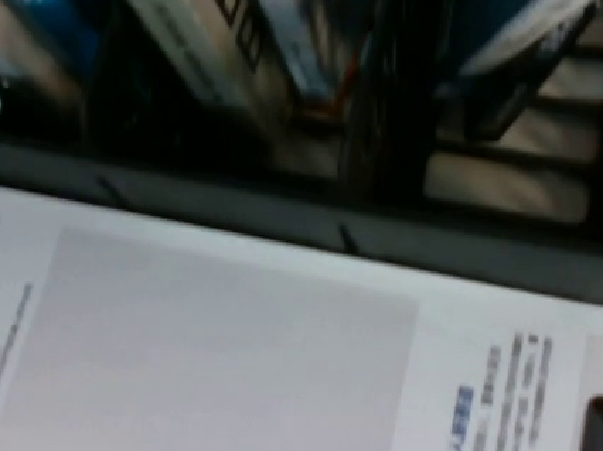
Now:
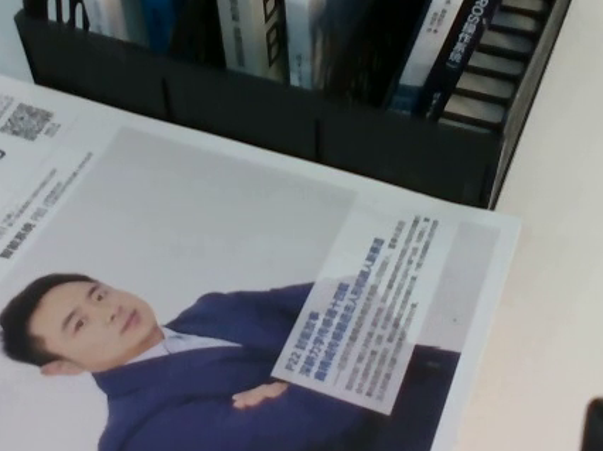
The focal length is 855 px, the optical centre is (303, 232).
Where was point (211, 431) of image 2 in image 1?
out of view
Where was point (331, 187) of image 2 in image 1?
[380, 293]
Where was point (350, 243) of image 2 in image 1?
[423, 398]
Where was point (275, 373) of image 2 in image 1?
out of view
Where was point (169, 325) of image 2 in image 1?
out of view
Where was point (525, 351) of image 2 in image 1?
out of view
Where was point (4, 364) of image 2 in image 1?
out of view
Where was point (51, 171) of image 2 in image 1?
out of view
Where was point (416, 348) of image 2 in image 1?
out of view
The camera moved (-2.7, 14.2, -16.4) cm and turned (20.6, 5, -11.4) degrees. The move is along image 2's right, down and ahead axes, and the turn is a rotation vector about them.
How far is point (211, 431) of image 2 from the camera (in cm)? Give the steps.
Match in image 1: out of view, so can't triangulate
Depth by eye ≈ 33.6 cm
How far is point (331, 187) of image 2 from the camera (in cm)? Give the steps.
Match in image 1: (380, 293)
Lens distortion: small
Corrected for the turn = (380, 293) rotated by (-20.6, -5, 11.4) degrees = (261, 630)
Shift in y = 630 - 187 = 443 px
Pixels from centre = 630 - 232 = 398 px
Depth = (focal length * move down - pixels from centre * move ahead) / shift = (855 * 14.2 - 398 * (-16.4)) / 443 = (12141 - (-6527.2)) / 443 = 18668.2 / 443 = 42.1 cm
